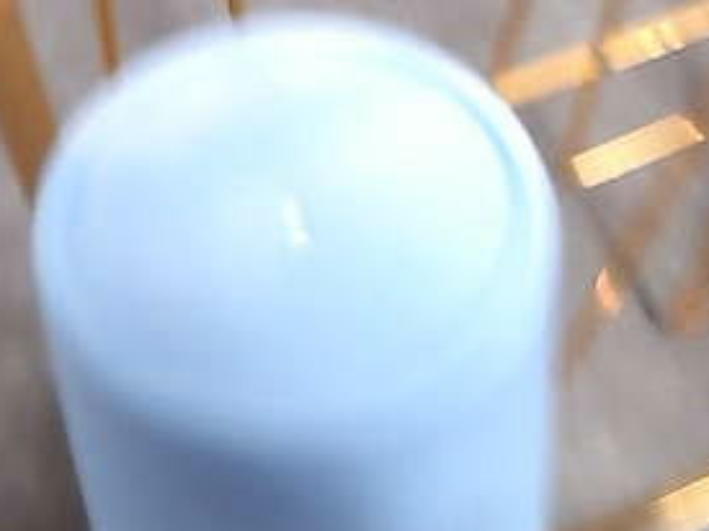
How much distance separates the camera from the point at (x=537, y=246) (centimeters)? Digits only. 13.8
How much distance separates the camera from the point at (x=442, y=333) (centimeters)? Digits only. 12.8
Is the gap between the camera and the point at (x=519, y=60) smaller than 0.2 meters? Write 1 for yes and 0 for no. 0
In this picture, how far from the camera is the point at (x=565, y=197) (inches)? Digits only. 12.6
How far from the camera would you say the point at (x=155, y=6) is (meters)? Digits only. 0.351
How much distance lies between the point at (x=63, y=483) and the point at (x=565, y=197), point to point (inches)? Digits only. 5.9
